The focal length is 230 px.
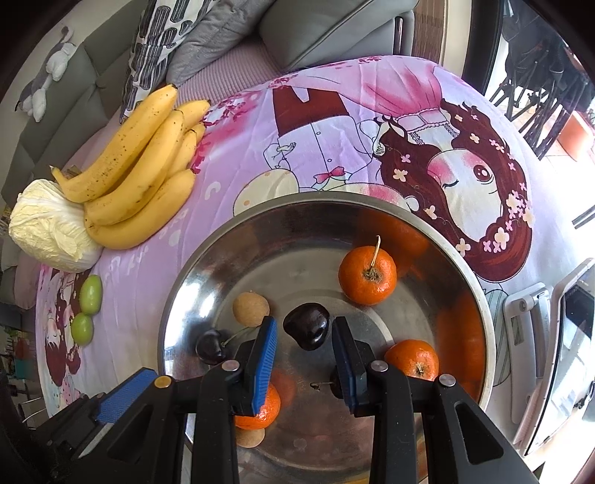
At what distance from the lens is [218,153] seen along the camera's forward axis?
23.5 cm

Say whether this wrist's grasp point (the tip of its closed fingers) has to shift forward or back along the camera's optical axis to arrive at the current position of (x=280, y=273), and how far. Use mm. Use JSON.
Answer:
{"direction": "forward", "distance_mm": 45}

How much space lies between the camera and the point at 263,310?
15.3 cm

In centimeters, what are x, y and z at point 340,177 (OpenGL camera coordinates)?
(3.3, 7.1, -18.1)

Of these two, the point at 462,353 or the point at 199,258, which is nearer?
the point at 462,353

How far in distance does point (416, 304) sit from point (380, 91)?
0.246 meters

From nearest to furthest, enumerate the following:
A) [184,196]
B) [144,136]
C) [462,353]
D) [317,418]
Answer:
[462,353] < [317,418] < [144,136] < [184,196]

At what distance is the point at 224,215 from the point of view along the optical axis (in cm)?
19.4

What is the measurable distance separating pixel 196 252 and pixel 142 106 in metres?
0.167

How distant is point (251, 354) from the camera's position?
0.088 m

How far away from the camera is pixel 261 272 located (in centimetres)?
17.7

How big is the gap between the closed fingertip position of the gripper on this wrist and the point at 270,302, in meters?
0.048

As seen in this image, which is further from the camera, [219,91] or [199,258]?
[219,91]

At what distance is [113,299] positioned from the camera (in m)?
0.213

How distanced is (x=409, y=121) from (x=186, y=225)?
0.830 ft

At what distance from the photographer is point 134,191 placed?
18.0 cm

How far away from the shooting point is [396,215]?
5.26 inches

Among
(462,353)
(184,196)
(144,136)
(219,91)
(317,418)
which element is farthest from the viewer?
(219,91)

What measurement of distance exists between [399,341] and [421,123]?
210 mm

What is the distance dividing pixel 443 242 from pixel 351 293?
6.7cm

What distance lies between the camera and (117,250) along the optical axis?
23.1 centimetres

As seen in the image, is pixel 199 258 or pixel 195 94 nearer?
pixel 199 258

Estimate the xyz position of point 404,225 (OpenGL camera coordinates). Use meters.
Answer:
(0.065, 0.023, -0.133)

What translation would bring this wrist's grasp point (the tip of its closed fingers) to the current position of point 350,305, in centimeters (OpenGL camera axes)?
(3.4, 0.6, -2.8)

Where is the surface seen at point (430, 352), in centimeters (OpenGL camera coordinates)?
(7.7, -5.4, -11.3)

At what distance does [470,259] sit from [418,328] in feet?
0.218

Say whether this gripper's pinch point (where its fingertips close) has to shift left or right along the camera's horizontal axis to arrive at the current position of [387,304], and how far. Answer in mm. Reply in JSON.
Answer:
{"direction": "right", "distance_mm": 59}
